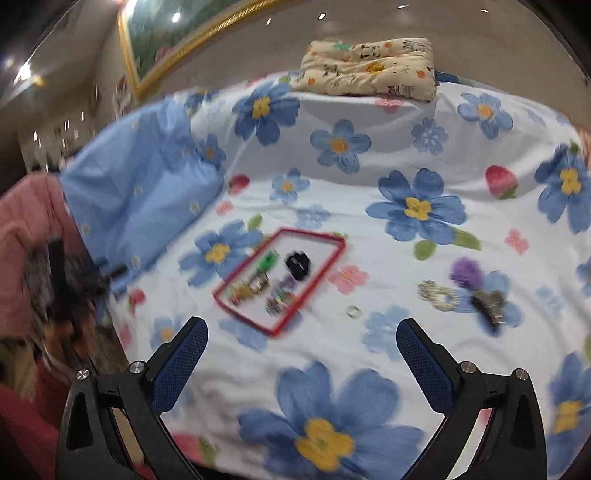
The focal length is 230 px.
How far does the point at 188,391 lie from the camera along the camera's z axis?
1.055 ft

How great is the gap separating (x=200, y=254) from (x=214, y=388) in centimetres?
45.6

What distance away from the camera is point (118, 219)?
68.6 centimetres

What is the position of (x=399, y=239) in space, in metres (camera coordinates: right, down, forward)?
(0.236, -0.032, 0.510)

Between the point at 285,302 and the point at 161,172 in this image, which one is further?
the point at 161,172

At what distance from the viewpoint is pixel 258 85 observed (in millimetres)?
673

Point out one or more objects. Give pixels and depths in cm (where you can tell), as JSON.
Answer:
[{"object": "red-rimmed tray", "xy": [314, 273], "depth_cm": 51.5}, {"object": "silver chain", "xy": [440, 294]}, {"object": "flowered bed", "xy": [369, 185], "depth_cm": 64.2}, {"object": "small ring", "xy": [354, 311]}, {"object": "dark clip", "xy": [489, 305], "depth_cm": 29.5}]

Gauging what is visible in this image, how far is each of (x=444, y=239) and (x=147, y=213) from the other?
0.965 metres

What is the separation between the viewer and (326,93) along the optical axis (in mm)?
564

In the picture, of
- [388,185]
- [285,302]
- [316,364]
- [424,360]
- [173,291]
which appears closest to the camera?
[424,360]

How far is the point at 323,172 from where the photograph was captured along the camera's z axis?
0.687 metres

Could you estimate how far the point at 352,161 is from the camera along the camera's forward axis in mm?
625

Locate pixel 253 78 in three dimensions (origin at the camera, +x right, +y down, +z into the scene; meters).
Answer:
(-0.207, -0.770, 0.770)

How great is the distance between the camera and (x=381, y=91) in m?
0.499

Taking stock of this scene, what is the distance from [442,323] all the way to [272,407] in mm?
319

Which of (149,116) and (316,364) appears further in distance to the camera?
(149,116)

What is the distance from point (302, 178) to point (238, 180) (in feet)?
0.953

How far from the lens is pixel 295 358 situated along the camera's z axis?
1.153ft
